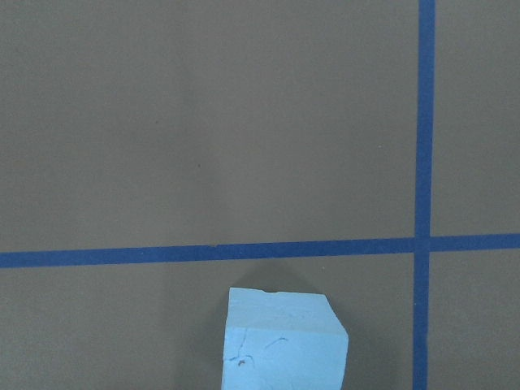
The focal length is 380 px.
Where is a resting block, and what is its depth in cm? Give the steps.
Location: (286, 340)
Edges: (224, 338), (346, 347)
Apparent size = sqrt((346 - 224)^2 + (347 - 338)^2) = 122 px
Actual size: about 6.0 cm
Depth = focal length * actual size / apparent size = 380 * 6.0 / 122 = 18.7 cm
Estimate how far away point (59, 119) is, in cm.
22.6
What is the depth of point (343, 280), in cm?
24.3
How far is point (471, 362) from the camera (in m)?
0.25
